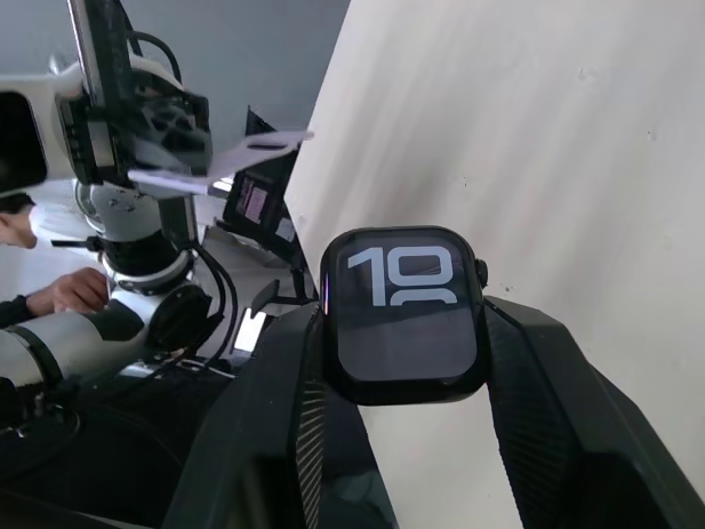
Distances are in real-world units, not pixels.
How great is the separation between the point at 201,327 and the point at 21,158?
0.845 feet

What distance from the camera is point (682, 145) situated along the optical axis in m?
0.13

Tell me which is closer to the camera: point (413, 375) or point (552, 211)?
point (413, 375)

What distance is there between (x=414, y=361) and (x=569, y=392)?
0.103ft

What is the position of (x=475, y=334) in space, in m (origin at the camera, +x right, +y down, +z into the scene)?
(0.025, 0.014, 0.091)

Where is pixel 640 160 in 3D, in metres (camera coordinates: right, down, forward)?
(0.095, -0.034, 0.145)

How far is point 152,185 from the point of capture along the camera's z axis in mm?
166

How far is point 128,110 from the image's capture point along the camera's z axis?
0.582ft

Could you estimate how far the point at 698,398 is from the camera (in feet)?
0.36

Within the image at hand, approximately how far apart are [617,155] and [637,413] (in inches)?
4.71

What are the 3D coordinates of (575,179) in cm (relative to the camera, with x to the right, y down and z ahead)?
(8.4, -3.2, 16.8)

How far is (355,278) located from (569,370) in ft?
0.16

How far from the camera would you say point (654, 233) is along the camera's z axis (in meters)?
0.13

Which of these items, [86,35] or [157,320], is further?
[157,320]

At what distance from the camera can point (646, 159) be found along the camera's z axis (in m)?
0.14

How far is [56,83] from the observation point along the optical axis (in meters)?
0.19

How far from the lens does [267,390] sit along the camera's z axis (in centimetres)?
6.6

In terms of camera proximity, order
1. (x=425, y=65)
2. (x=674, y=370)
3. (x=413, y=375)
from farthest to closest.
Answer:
(x=425, y=65), (x=674, y=370), (x=413, y=375)

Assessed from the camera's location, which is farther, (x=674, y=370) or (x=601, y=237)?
(x=601, y=237)

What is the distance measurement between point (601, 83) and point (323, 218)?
31.7 cm

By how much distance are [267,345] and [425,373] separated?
31 mm

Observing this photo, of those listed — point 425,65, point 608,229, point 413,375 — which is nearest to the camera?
point 413,375

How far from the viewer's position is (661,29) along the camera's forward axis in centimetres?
15.1
